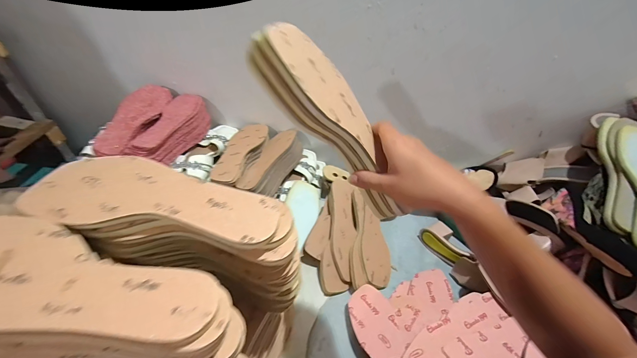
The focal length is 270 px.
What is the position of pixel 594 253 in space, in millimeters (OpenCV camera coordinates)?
(495, 134, 489)

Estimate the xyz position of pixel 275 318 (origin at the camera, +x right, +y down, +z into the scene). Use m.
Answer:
(-0.066, 0.212, 0.414)

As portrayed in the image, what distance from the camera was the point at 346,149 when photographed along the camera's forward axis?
0.972ft

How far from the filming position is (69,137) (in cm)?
97.8

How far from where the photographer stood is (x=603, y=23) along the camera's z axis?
58.1cm

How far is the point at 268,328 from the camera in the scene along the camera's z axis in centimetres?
39.8

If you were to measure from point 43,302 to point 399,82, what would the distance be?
0.671 meters

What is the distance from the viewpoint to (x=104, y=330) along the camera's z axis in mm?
179

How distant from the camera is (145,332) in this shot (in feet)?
0.595

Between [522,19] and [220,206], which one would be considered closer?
[220,206]

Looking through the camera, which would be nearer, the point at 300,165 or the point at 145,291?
the point at 145,291

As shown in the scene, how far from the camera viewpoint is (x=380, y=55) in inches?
23.52

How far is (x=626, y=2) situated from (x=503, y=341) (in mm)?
672

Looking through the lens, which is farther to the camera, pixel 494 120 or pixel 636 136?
pixel 494 120

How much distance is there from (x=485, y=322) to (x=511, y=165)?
420 millimetres

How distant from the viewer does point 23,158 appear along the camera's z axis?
0.957 meters

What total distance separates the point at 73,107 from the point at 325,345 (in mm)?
1085

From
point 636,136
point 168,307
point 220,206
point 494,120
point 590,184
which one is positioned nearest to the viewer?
point 168,307

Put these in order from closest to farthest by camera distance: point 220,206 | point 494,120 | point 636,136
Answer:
point 220,206 → point 636,136 → point 494,120

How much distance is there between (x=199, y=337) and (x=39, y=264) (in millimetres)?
140

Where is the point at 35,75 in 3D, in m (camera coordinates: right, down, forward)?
(-0.868, -0.316, 0.837)

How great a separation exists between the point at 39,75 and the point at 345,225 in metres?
1.034

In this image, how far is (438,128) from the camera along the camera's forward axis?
29.10 inches
